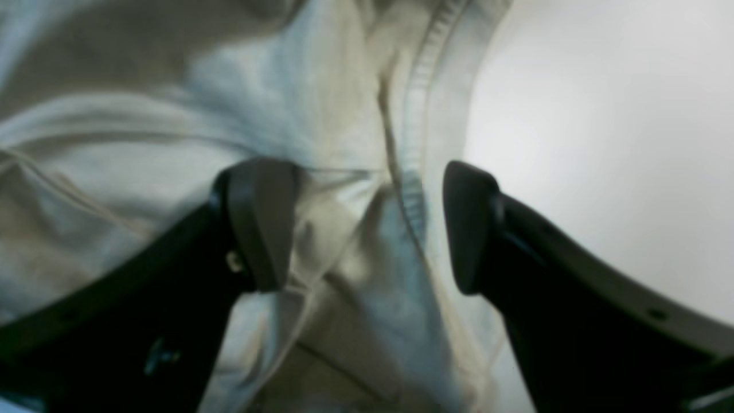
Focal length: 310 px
How far away does the spot at (x=112, y=196) sit from the point where this was shot in centimeters? Number only. -> 11.5
Nearer to camera: the spot at (x=703, y=152), or the spot at (x=147, y=203)? -> spot at (x=147, y=203)
What's the depth of the spot at (x=164, y=196) in this frame in centimeters? Number only. -> 11.7
How long would a straight line from the spot at (x=147, y=203) to the spot at (x=479, y=310) be in centimeters? Number only. -> 13.3
What's the length of the vector from the spot at (x=181, y=188) to the spot at (x=112, y=196) in centimeters? Number only. -> 2.5
